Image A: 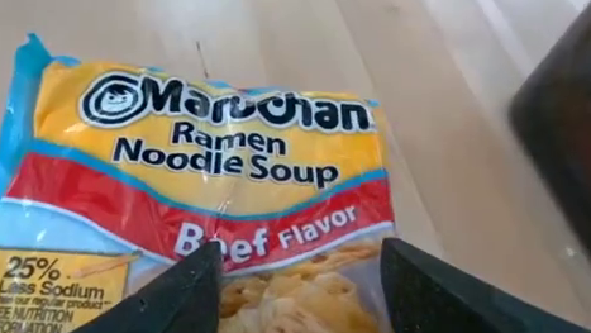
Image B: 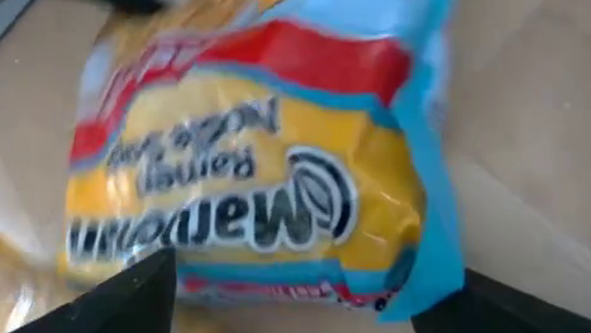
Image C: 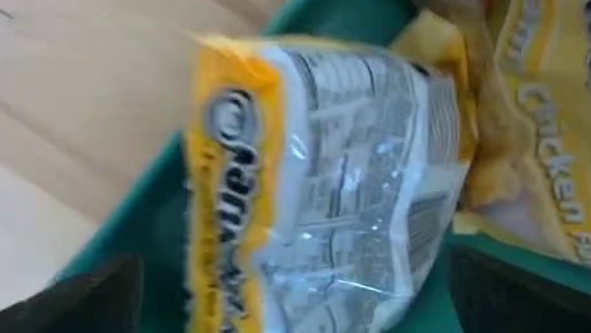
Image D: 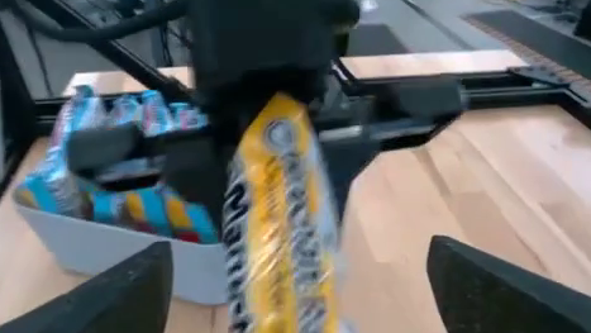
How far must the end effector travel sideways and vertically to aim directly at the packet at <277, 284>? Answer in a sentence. In the plane at right angles to the fingers, the tool must move to align with the packet at <277, 284> by 0.2 in to the left and 0.5 in down.
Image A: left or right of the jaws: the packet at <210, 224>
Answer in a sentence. The side of the gripper that the packet at <210, 224> is on is the left.
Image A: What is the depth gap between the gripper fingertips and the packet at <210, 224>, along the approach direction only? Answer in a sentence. Moving straight along its axis, the tool tip reaches the level of the packet at <210, 224> after 0.2 in.
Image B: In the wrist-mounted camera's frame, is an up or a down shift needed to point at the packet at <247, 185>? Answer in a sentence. In my own camera frame, to point at the packet at <247, 185> I have to go up.
